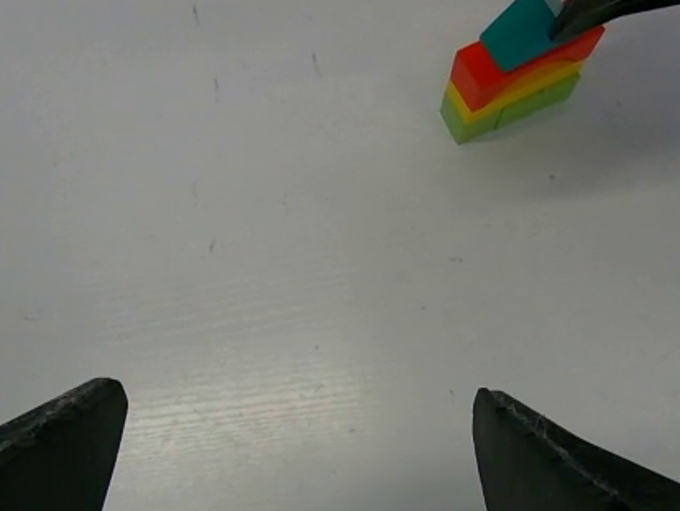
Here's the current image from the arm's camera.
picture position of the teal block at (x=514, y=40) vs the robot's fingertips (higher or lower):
Higher.
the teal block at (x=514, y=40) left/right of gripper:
Right.
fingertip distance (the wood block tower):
25.7 cm.
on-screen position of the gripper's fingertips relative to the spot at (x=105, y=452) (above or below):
Above.
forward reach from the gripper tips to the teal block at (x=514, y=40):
23.5 cm.
